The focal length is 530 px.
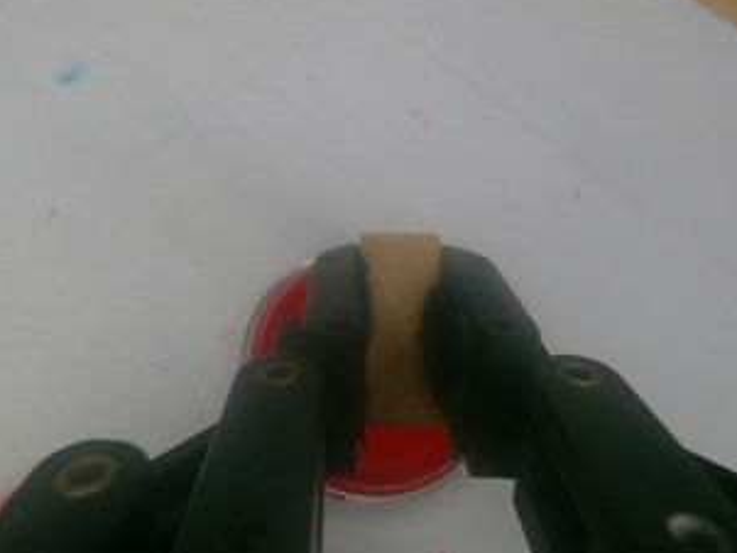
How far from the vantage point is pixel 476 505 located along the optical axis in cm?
16.6

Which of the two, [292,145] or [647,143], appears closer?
[292,145]

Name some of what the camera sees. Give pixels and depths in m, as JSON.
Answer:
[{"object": "tan wooden block", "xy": [400, 304], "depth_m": 0.100}]

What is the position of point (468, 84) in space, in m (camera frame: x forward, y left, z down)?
(0.237, -0.044, -0.085)

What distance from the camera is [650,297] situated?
21.2 centimetres

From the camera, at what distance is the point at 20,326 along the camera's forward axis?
15.8 cm

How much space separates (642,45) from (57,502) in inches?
12.22

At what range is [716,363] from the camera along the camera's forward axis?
0.206 metres

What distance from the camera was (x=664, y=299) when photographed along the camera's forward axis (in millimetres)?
213

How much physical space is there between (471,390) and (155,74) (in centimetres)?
18.5

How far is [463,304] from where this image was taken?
89 millimetres

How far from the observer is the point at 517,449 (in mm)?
80

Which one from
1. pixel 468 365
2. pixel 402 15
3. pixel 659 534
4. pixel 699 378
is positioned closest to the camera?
pixel 659 534

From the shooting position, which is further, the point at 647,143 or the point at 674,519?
the point at 647,143

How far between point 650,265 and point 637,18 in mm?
147

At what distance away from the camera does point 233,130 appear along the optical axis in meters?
0.202

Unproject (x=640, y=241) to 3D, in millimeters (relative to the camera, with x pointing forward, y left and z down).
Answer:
(222, -112, -15)

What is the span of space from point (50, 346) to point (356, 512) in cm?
10.5
